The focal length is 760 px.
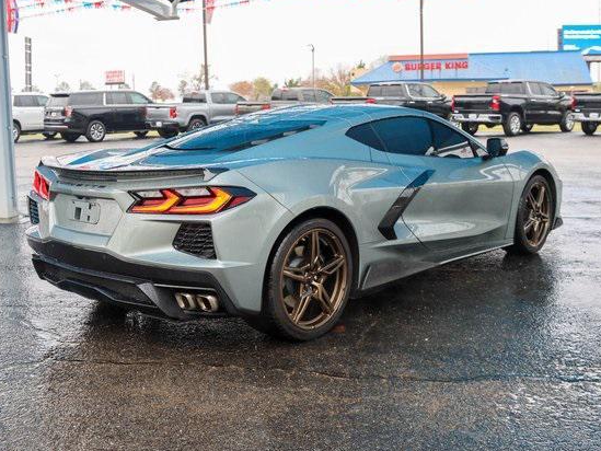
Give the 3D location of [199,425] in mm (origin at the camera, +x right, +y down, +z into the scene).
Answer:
(-449, 891, 3408)

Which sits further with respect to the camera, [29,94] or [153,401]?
[29,94]

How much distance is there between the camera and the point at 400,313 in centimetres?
520

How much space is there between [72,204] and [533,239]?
4.14 m

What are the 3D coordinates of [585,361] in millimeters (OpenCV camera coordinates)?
(1561, 748, 4213)

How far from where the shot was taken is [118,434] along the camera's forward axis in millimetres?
3326

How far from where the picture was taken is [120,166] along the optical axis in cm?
438

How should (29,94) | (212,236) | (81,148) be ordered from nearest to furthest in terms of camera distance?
(212,236), (81,148), (29,94)

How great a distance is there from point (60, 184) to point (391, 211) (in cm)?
208

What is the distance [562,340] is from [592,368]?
0.46 metres

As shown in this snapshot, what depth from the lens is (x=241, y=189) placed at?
414cm

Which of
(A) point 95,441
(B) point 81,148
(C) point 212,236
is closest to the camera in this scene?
(A) point 95,441

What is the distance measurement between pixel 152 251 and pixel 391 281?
1.75 metres

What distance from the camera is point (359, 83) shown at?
70178 millimetres

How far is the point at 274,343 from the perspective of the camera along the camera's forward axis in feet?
14.9

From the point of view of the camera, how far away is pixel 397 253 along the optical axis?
5078 mm

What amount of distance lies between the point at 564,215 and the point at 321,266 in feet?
18.4

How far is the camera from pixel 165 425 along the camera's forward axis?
3412 millimetres

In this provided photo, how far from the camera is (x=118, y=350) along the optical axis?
14.6 feet

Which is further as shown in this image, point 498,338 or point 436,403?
point 498,338

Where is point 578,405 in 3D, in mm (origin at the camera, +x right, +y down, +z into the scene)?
(1309, 848, 3616)

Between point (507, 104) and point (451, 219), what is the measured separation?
71.5 feet

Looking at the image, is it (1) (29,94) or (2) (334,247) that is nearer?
(2) (334,247)
